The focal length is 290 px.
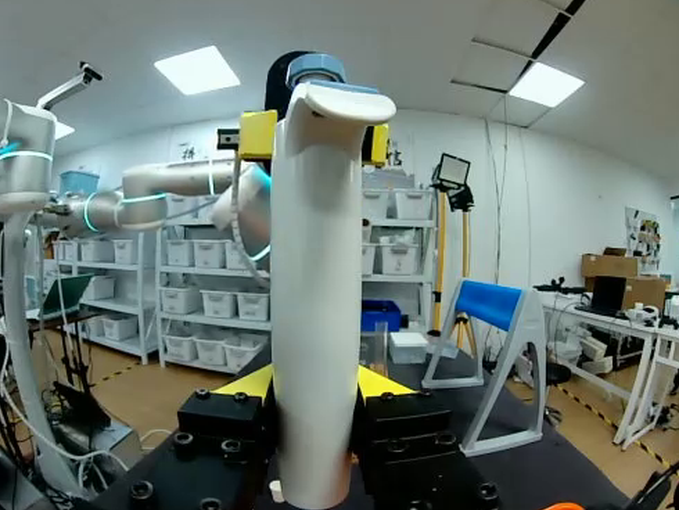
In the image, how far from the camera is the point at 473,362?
793 mm

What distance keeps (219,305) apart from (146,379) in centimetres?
95.5

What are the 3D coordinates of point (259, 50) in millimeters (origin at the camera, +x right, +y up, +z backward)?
(-575, 1581, -1788)

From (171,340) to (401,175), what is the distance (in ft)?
8.580

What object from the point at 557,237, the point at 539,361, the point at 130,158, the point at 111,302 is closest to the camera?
the point at 539,361

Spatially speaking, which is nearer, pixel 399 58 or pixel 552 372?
pixel 552 372

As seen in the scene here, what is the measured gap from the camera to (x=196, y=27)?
1.375 meters

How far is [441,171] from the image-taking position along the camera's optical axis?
1923mm

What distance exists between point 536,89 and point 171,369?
13.830 ft

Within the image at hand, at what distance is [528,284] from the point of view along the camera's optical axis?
2.641 metres

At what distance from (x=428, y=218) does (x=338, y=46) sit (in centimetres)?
149.6

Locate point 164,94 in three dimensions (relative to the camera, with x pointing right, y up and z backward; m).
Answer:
(-1.690, 1.610, -2.190)

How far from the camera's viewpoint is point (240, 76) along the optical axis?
6.993 ft

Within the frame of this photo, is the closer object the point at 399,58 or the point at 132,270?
the point at 399,58

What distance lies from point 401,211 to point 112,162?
3616 millimetres

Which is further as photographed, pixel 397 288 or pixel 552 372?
pixel 397 288

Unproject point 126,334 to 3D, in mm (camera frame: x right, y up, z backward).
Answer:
(-2269, -854, -2448)

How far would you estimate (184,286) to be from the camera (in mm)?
2650

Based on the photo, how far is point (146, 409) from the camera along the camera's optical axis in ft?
4.796

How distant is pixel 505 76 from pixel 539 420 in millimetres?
2603

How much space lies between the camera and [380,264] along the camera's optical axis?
2.218m

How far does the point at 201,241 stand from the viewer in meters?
2.250

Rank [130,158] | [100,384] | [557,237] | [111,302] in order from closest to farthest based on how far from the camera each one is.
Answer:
[100,384]
[111,302]
[557,237]
[130,158]
